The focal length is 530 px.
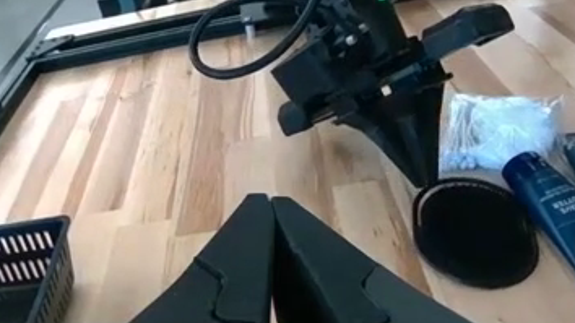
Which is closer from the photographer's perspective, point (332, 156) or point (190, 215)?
point (190, 215)

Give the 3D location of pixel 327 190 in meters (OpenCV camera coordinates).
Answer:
(0.030, 0.023, 0.431)

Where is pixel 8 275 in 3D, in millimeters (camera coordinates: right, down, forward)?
(-209, 86, 376)

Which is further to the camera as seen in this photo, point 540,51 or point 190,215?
point 540,51

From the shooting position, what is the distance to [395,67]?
1.223 feet

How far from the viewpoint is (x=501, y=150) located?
41.6cm

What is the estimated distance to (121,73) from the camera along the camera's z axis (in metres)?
0.670

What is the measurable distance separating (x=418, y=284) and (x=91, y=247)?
0.247 metres

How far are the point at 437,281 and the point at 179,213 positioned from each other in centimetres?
20.5

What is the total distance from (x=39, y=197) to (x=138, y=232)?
0.131m

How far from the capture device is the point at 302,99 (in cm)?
40.8

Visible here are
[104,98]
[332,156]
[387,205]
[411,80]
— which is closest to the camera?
[411,80]

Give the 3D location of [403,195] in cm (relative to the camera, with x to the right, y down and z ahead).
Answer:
(8.6, 2.5, 41.4)

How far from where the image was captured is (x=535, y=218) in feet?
1.203

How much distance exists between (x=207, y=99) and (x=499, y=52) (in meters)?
0.308

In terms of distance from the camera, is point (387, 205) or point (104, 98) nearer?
point (387, 205)

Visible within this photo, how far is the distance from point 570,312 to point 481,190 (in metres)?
0.103

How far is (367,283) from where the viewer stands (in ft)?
0.233

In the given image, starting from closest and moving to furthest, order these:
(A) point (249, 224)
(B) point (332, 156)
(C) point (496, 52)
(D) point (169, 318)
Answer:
(D) point (169, 318) < (A) point (249, 224) < (B) point (332, 156) < (C) point (496, 52)

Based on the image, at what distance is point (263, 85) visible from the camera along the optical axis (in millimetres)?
584

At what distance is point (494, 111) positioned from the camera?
1.442ft

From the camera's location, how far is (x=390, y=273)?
0.075m

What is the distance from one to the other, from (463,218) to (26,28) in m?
3.777
